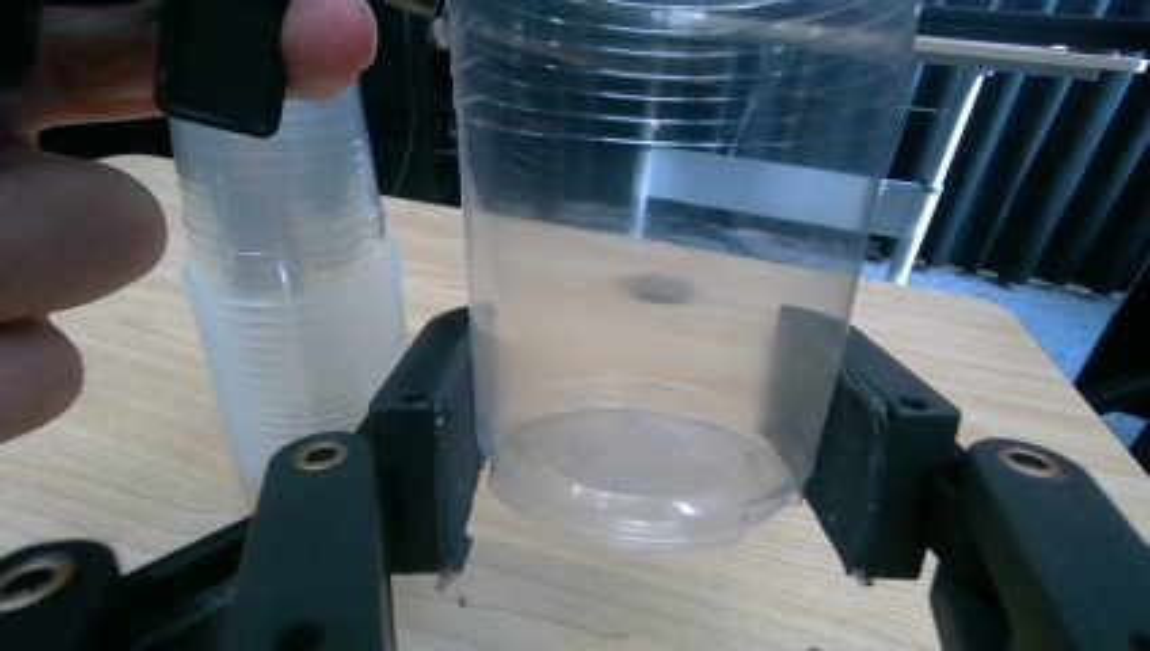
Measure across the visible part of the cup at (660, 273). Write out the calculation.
Physical size ≈ 5.3 cm
Edge pixels: (470, 273), (858, 273)
Size in the image = 858 − 470 = 388 px
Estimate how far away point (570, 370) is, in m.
0.079
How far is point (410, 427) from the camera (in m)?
0.077
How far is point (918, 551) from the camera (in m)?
0.082
